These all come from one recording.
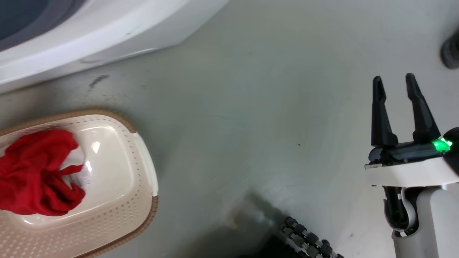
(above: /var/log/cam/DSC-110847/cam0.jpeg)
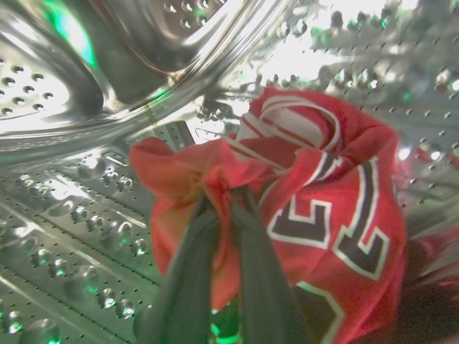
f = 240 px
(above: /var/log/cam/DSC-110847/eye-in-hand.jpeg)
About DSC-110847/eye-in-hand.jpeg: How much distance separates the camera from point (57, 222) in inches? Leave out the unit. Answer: 9.2
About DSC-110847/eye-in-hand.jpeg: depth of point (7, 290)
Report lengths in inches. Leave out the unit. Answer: 7.4
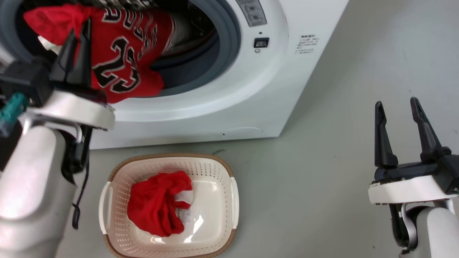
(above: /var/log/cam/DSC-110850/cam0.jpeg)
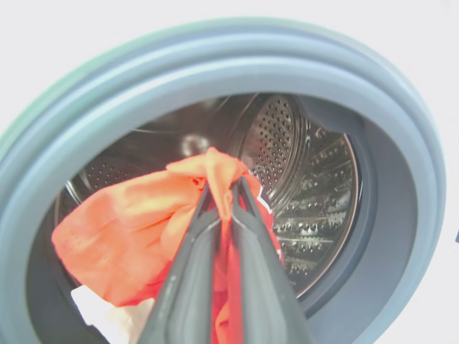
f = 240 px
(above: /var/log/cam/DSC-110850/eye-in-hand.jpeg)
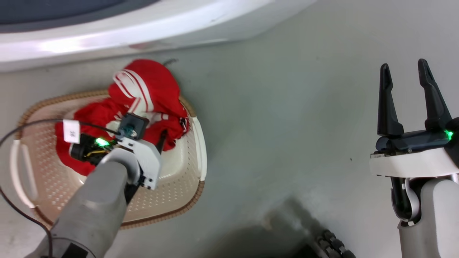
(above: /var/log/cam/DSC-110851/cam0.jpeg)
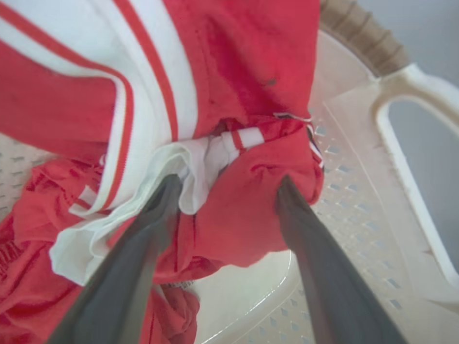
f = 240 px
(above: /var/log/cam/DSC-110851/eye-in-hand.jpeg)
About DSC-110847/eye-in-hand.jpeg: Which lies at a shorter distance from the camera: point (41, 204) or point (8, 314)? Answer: point (8, 314)
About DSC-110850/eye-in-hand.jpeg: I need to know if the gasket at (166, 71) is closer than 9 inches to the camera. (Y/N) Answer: Y.
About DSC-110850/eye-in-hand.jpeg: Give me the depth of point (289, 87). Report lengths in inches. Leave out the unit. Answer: 5.0
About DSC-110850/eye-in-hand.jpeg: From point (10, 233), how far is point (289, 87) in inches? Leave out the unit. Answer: 6.7
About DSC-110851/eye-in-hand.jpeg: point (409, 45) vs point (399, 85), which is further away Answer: point (409, 45)
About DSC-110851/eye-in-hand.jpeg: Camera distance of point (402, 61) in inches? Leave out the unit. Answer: 3.7
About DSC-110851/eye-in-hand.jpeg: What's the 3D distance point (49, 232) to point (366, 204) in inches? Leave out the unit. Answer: 7.6
